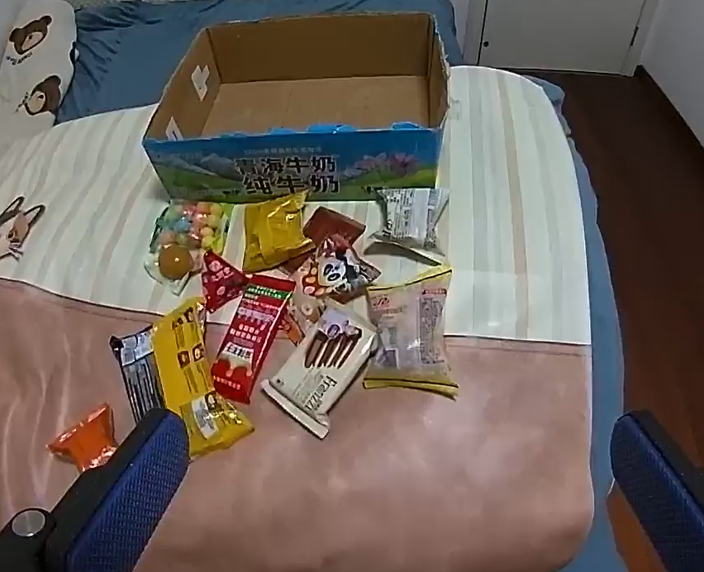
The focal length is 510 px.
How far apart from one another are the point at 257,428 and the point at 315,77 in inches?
19.06

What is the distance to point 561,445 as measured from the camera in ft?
1.411

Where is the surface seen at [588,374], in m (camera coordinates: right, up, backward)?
(0.229, -0.088, -0.456)

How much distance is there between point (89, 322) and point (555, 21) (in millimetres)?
2087

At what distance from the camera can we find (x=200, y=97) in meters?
0.649

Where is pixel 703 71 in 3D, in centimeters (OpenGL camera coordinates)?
(138.0, 84.8, -154.3)

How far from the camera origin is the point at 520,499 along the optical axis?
1.359ft

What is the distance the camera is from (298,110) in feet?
2.128

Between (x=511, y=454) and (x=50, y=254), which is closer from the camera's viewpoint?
(x=511, y=454)

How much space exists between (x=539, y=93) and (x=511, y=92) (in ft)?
0.165

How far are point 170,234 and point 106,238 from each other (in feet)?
0.305

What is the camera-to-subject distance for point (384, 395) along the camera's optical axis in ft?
1.497

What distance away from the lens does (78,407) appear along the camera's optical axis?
18.77 inches

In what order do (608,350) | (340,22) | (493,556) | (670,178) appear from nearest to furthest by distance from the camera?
(493,556)
(608,350)
(340,22)
(670,178)

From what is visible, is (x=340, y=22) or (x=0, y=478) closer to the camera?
(x=0, y=478)

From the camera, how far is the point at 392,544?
410 millimetres

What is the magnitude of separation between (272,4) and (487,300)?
58.16 inches

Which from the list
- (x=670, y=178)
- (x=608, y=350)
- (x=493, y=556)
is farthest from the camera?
(x=670, y=178)

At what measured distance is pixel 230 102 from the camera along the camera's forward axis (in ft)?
2.229

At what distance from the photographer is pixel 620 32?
184.7 centimetres

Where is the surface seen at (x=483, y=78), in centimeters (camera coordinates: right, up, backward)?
(19.1, 30.7, -69.3)

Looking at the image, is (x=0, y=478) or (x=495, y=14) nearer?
(x=0, y=478)

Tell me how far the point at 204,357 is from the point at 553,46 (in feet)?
6.869
